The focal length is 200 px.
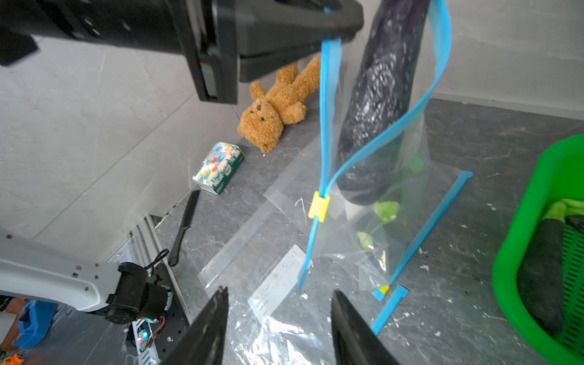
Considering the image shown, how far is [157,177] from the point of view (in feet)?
2.126

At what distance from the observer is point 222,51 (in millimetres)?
98

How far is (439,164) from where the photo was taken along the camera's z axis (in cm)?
39.0

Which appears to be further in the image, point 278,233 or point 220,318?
point 278,233

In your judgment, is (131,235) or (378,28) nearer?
(378,28)

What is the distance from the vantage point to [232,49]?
9.7cm

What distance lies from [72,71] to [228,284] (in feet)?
1.817

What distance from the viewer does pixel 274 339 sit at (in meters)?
0.345

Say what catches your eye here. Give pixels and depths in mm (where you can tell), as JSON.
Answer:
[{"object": "black comb", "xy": [184, 227], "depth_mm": 570}, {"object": "yellow slider", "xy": [319, 206]}, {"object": "eggplant", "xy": [379, 94], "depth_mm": 116}]

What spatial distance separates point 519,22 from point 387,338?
52.3 cm

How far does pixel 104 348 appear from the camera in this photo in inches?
17.84

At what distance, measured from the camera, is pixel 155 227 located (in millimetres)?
619

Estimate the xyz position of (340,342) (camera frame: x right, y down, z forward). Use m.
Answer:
(0.024, 0.060, 0.083)

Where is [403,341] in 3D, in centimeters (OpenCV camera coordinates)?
(17.0, 20.4, 28.2)

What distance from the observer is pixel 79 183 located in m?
0.531

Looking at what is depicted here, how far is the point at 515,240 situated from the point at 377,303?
0.598 feet

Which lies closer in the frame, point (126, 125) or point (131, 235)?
point (126, 125)

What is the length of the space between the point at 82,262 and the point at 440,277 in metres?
0.545
